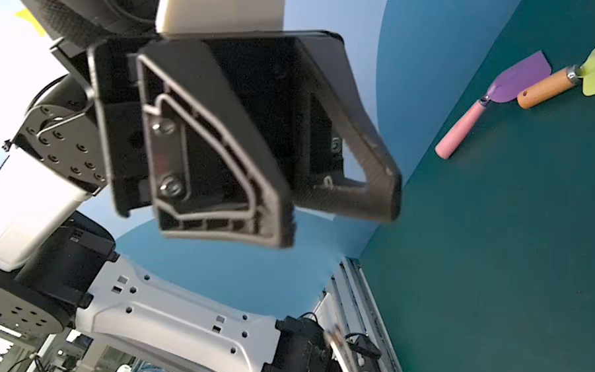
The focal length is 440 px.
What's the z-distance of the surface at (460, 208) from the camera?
23 inches
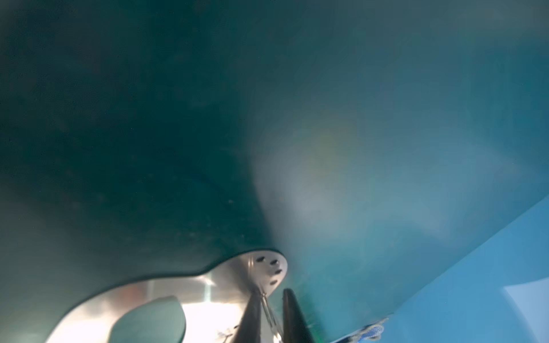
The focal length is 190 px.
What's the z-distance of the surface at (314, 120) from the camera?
2 inches
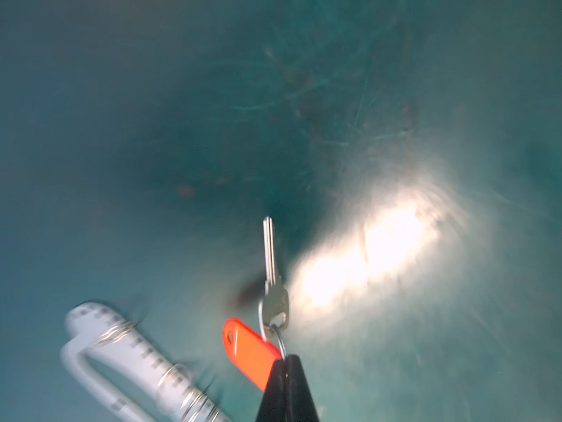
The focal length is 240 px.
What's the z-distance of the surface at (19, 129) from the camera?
5 inches
